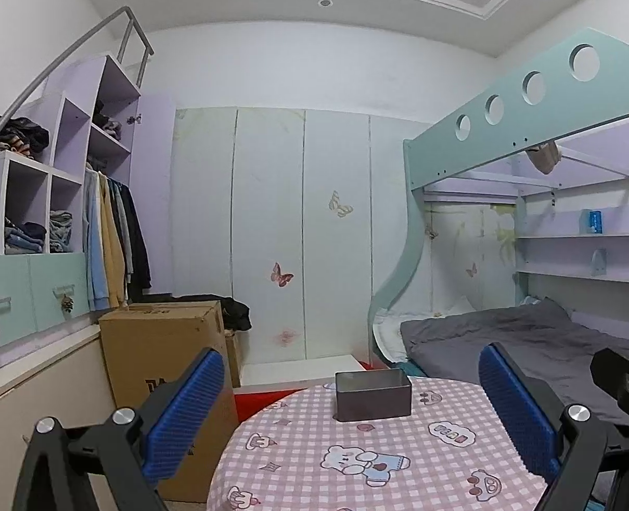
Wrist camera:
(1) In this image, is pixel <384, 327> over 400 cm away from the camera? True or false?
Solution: false
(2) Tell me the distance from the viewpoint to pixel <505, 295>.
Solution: It's about 194.9 cm away.
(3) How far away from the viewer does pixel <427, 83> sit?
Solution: Roughly 190.4 cm.
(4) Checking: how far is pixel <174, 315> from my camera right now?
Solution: Roughly 101.5 cm from the viewpoint.
